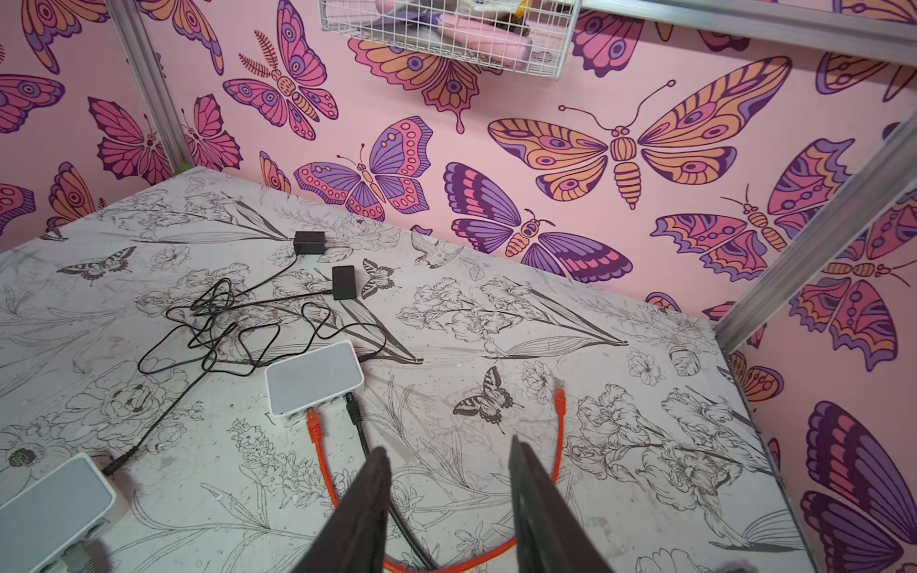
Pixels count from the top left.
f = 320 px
To reach the loose plug at (559, 397) starting at the switch, which would be the wrong way to move in the image, right or left? left
Cropping away the half of the image with the switch, which half would be kept, right or left? right
If the arms must not cross, with one working from the image's left and the other from its right, which object goes to the right arm, the loose plug at (559, 397) or the orange plug at (313, 421)? the loose plug
